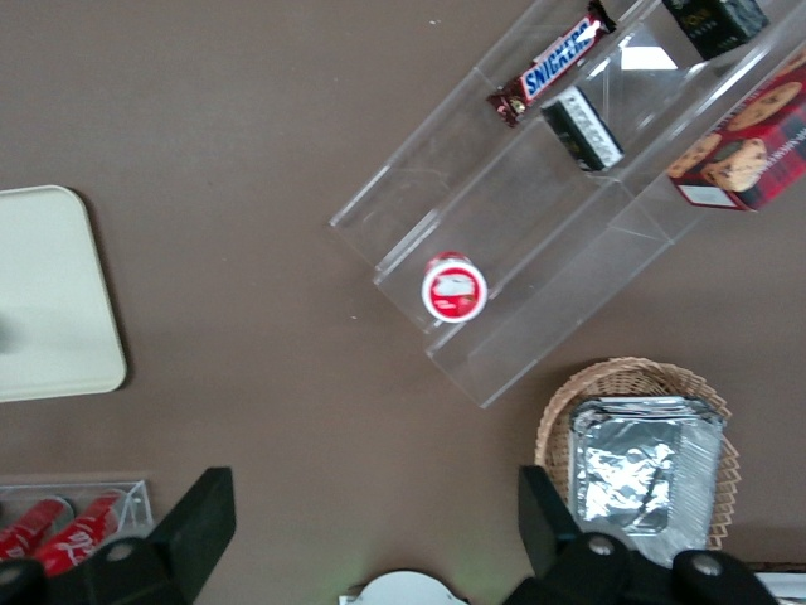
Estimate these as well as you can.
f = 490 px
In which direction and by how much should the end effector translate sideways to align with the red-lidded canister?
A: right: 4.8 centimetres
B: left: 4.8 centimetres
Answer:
A
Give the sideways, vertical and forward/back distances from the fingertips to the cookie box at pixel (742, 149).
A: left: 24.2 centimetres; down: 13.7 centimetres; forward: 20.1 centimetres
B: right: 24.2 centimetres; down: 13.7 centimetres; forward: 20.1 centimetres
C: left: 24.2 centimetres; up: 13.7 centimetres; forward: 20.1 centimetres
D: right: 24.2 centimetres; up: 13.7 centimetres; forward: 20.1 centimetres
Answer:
D
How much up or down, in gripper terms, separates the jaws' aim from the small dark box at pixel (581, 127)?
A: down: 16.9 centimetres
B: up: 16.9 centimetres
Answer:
B
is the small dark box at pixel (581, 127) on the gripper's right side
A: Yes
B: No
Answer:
A
